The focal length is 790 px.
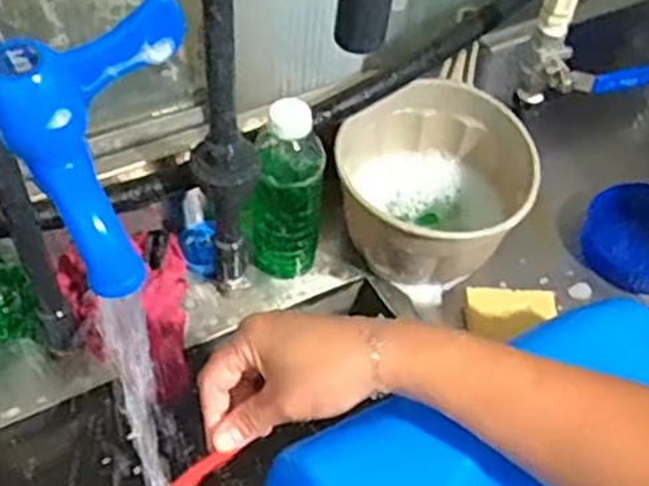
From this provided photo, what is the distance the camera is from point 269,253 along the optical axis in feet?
2.267

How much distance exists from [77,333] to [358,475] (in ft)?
1.078

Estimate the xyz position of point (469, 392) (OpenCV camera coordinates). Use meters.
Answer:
(0.072, 0.075, 0.383)

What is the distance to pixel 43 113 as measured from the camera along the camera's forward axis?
0.839 feet

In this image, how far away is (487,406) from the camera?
38.0 centimetres

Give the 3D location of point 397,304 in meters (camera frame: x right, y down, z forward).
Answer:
(0.066, 0.056, 0.699)

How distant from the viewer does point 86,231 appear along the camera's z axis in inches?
10.80

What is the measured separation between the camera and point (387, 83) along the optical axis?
26.72 inches

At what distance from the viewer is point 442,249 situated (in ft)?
2.117

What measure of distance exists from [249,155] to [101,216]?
0.321 metres

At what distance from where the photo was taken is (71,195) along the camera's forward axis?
27.3 centimetres

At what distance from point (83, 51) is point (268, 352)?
0.695 ft

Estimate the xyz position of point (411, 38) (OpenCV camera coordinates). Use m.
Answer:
(0.093, -0.213, 0.848)

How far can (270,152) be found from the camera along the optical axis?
61.6 centimetres

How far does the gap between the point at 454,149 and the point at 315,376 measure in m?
0.393

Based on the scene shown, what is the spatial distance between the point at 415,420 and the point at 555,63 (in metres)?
0.387

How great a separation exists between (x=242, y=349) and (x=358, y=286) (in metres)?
0.283

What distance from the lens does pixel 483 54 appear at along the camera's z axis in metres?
0.791
